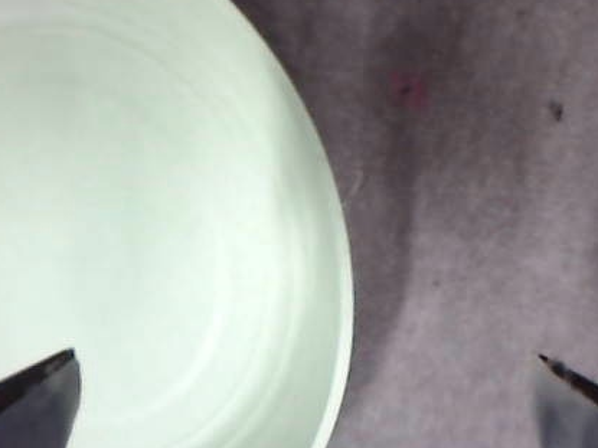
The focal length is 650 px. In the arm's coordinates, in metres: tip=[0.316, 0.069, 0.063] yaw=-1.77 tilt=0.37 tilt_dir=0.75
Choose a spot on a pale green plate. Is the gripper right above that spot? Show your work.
Pale green plate: pixel (90, 172)
Spot straight below the gripper: (374, 303)
Gap right in the picture ≈ -0.093 m
Gap up in the picture ≈ 0.035 m
Picture right, in the arm's axes = (cos(yaw), sin(yaw)) = (cos(-1.77), sin(-1.77)) = (-0.198, -0.980)
Picture up, in the arm's axes = (-sin(yaw), cos(yaw)) = (0.980, -0.198)
Move = gap right × picture right + gap up × picture up = -0.093 × (-0.198, -0.980) + 0.035 × (0.980, -0.198) = (0.053, 0.084) m
New position = tip + move = (0.316, 0.069) + (0.053, 0.084) = (0.369, 0.153) m
Distance to move = √(0.053² + 0.084²) = 0.099 m
Lined up (within 0.02 m)? 0.099 ≥ 0.02, so no
